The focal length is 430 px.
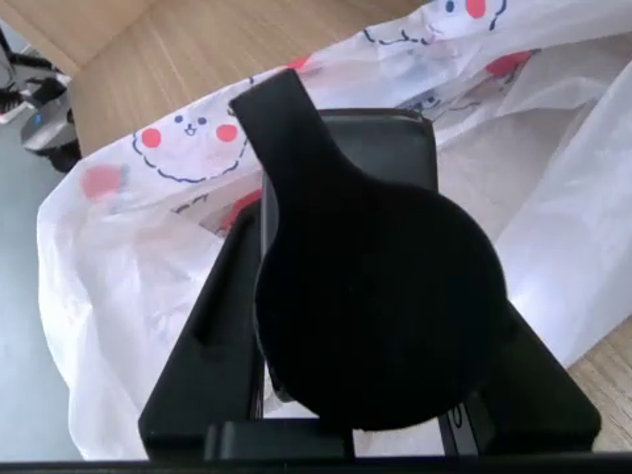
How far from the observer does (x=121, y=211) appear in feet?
0.797

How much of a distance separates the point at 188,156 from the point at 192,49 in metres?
0.239

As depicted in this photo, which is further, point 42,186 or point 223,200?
point 42,186

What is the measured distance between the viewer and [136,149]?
241 millimetres

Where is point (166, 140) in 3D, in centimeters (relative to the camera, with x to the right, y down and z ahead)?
(-8.4, -5.5, 23.7)

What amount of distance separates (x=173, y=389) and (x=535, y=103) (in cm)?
22.0

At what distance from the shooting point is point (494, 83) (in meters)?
0.234

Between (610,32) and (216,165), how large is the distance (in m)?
0.196

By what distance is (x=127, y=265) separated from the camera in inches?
9.24

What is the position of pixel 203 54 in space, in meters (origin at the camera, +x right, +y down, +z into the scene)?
(-0.109, -0.177, 0.408)

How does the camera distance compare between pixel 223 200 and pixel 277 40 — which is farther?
pixel 277 40

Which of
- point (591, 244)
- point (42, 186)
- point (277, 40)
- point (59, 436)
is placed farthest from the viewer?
point (42, 186)

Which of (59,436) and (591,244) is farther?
(59,436)

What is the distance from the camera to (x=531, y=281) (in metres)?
0.140

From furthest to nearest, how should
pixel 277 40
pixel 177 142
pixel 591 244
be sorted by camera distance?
pixel 277 40
pixel 177 142
pixel 591 244

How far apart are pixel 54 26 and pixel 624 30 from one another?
0.542 meters

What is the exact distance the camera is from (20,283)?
1681 mm

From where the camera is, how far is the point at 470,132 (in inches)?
9.12

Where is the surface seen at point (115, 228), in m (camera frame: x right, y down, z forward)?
(-0.115, -0.005, 0.239)

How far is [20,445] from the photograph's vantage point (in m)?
1.309

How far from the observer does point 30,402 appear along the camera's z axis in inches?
54.01

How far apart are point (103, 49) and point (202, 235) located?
39.7 cm

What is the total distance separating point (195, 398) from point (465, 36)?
0.223 m
